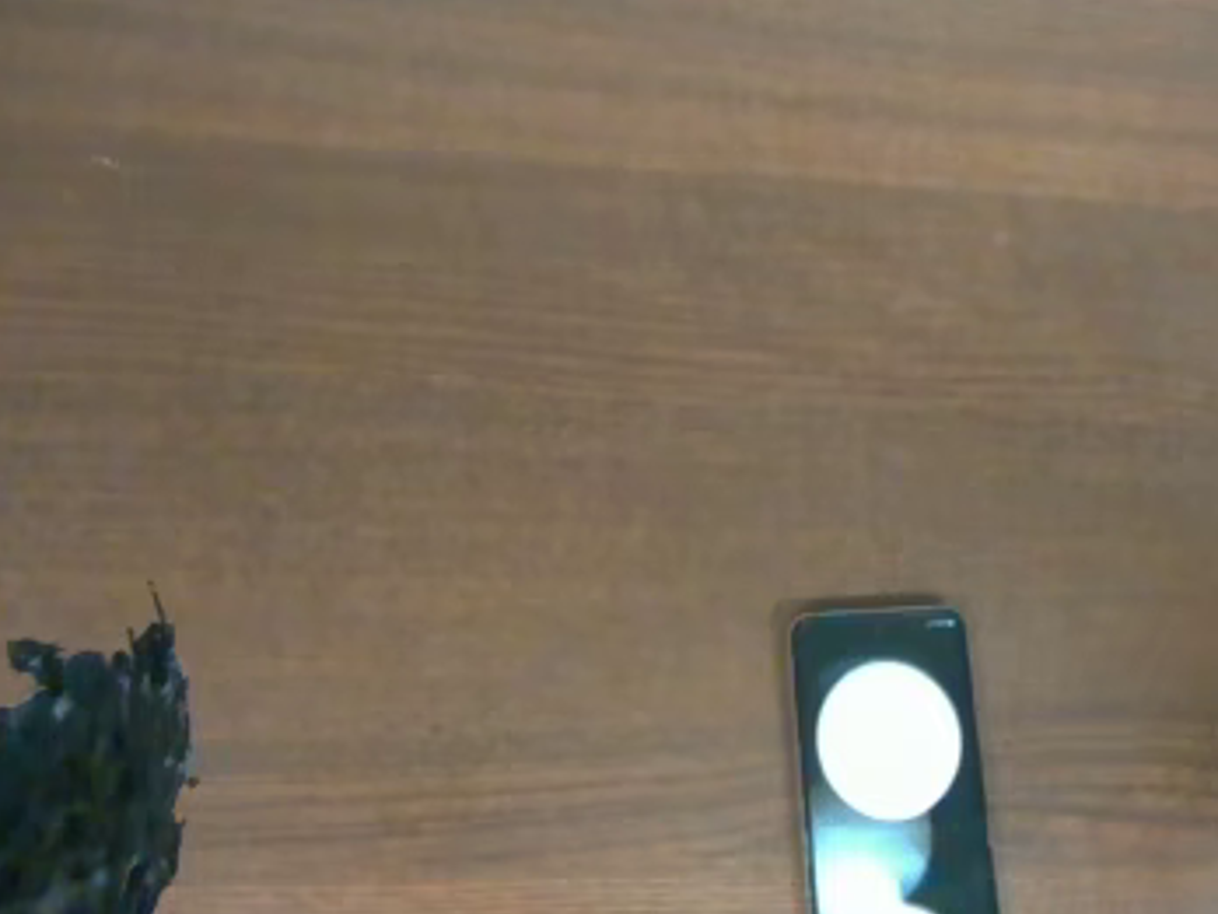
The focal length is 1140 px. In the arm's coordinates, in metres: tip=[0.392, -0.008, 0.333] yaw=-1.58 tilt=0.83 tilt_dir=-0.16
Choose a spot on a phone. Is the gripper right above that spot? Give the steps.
Phone: pixel (901, 877)
Where the gripper would land: (575, 761)
Gap right in the picture ≈ 0.120 m
Gap up in the picture ≈ -0.039 m
Picture right, in the arm's axes = (cos(yaw), sin(yaw)) = (cos(-1.58), sin(-1.58)) = (-0.009, -1.000)
Picture up, in the arm's axes = (-sin(yaw), cos(yaw)) = (1.000, -0.009)
Move = gap right × picture right + gap up × picture up = 0.120 × (-0.009, -1.000) + (-0.039) × (1.000, -0.009) = (-0.040, -0.120) m
Goal = tip + move = (0.392, -0.008) + (-0.040, -0.120) = (0.352, -0.128) m
Distance to move = √((-0.040)² + (-0.120)²) = 0.126 m
Lined up (within 0.02 m)? 0.126 ≥ 0.02, so no
